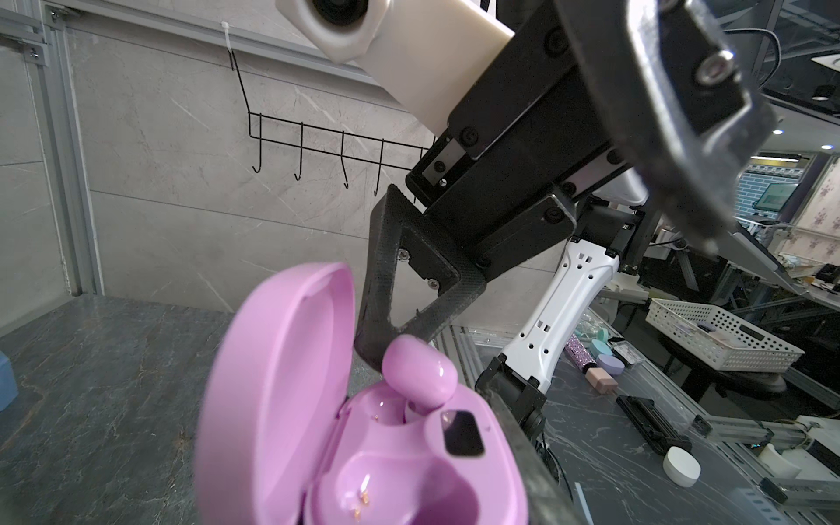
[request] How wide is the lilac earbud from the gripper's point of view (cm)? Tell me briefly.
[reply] I'd put it at 1.5 centimetres.
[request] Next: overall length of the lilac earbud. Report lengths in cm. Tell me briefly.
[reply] I'd guess 2.1 centimetres.
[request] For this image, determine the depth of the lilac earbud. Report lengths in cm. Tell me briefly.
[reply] Maybe 7.6 centimetres.
